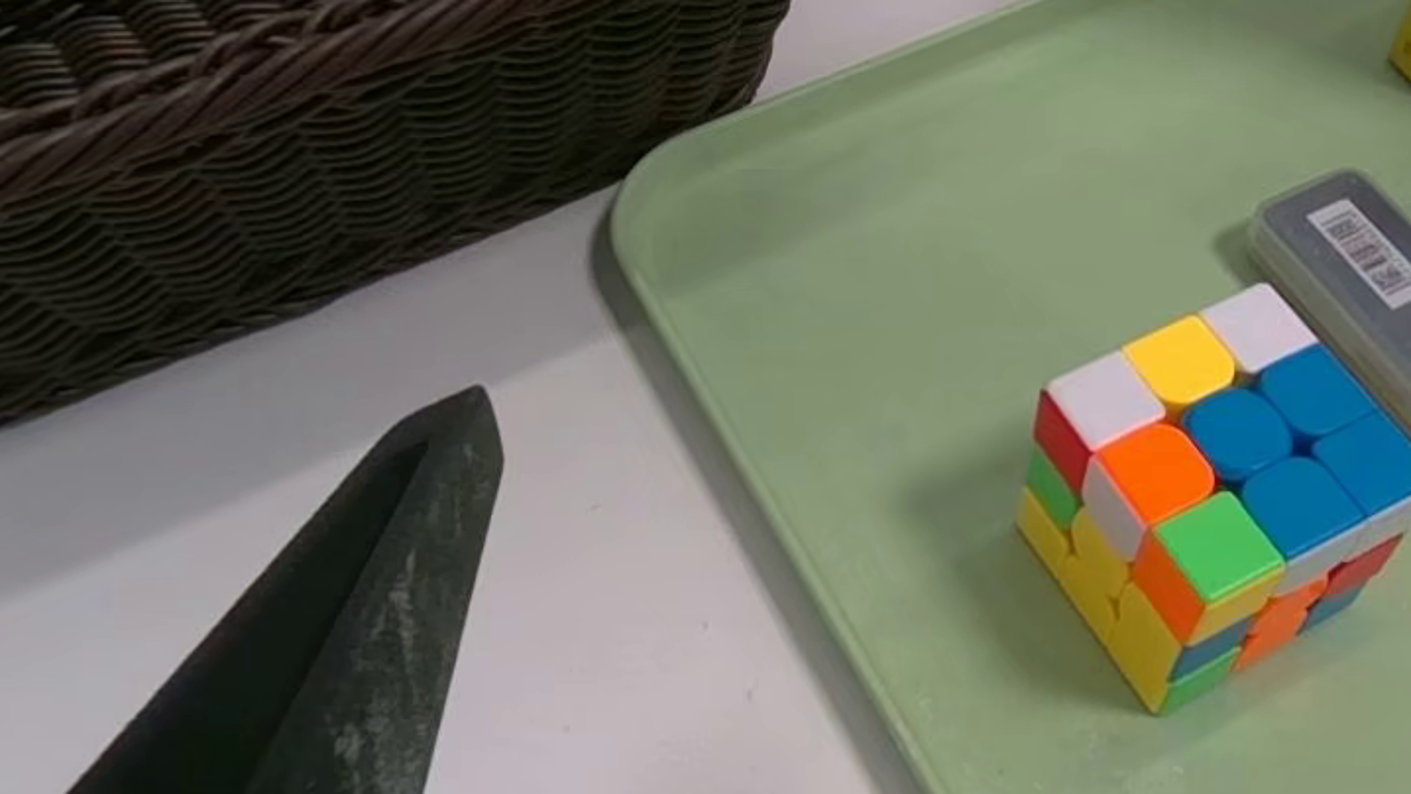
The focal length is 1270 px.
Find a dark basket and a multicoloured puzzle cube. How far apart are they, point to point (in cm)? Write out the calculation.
Dark basket: pixel (201, 120), depth: about 23.6 cm
Multicoloured puzzle cube: pixel (1231, 484), depth: about 23.5 cm
Offset across the image: about 20.4 cm
Depth offset = 23.6 - 23.5 = 0.1 cm
Straight-line distance = sqrt(offset across the image^2 + depth offset^2) = sqrt(20.4^2 + 0.1^2) = 20.4 cm
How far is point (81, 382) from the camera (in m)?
0.313
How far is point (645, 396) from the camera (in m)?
0.317
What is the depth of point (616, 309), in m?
0.332
